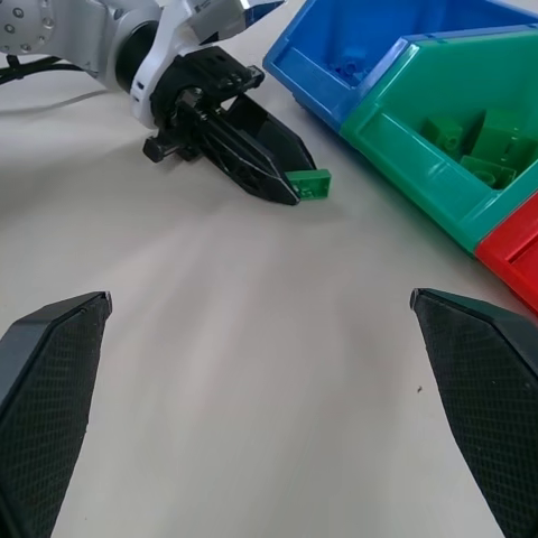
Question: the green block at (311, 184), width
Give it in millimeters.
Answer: 23 millimeters

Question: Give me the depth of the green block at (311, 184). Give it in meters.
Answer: 0.267 meters

